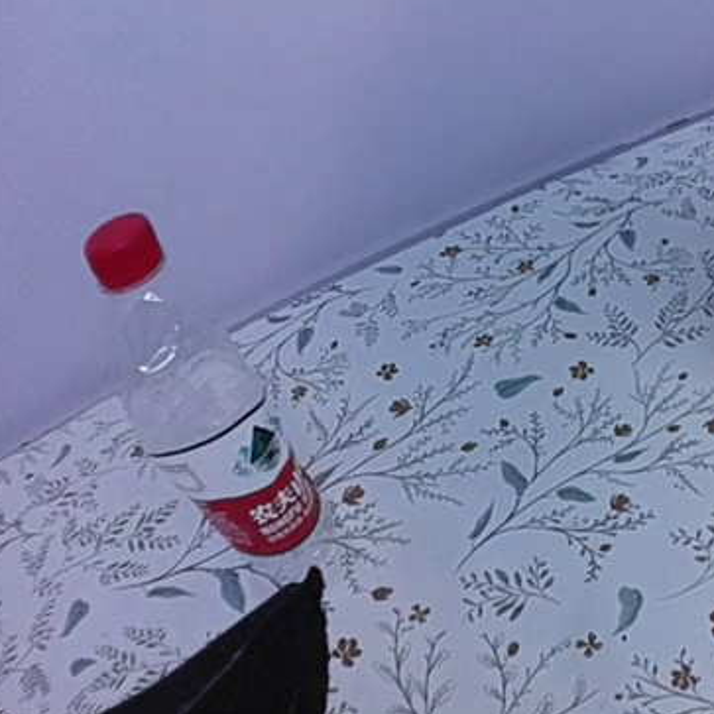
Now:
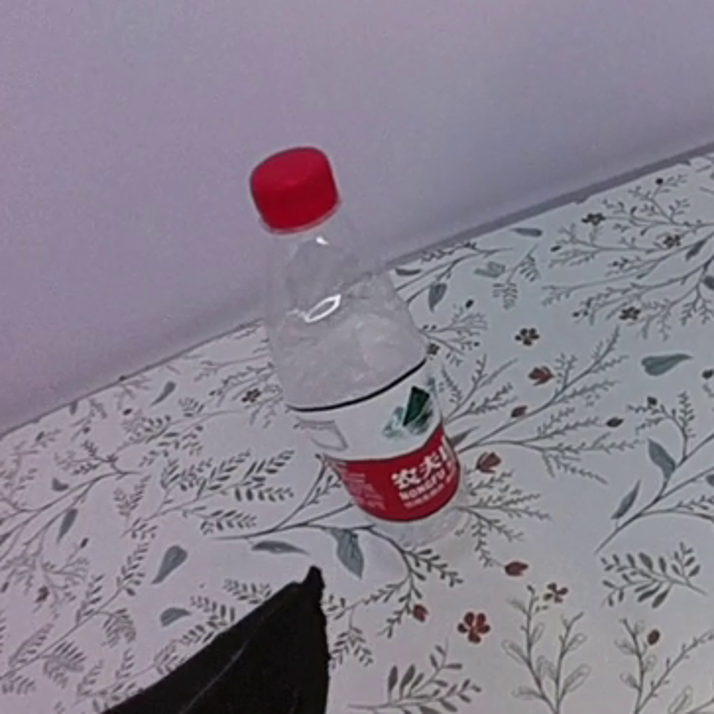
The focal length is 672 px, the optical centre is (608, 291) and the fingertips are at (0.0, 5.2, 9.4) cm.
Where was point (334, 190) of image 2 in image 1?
[159, 249]
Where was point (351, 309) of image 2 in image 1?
[199, 359]
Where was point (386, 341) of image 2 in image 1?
[233, 385]
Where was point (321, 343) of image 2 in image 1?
[171, 392]
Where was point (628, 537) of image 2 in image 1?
[484, 555]
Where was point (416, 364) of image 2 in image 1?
[255, 404]
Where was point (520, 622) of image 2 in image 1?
[388, 644]
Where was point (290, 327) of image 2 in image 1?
[136, 380]
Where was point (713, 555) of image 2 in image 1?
[566, 566]
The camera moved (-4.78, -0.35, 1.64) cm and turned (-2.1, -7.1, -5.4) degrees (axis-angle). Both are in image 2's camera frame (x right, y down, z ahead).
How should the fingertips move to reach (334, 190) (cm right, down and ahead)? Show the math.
In image 1: (159, 249)
Lens distortion: too large to triangulate
Estimated depth ≈ 23.3 cm
Right of the camera ≈ -10.1 cm
Down from the camera ≈ -3.7 cm
From the fingertips = (right, down, depth) - fingertips = (-10.1, -3.7, 23.3) - (0.0, 5.2, 9.4) = (-10.1, -8.9, 13.9) cm
Between the fingers? no
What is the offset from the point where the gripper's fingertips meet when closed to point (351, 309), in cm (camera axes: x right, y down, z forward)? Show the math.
In image 1: (199, 359)
Lens distortion: too large to triangulate
Estimated depth ≈ 25.3 cm
Right of the camera ≈ -10.2 cm
Down from the camera ≈ 0.7 cm
From the fingertips = (right, down, depth) - fingertips = (-10.2, 0.7, 25.3) - (0.0, 5.2, 9.4) = (-10.2, -4.5, 15.9) cm
Between the fingers? no
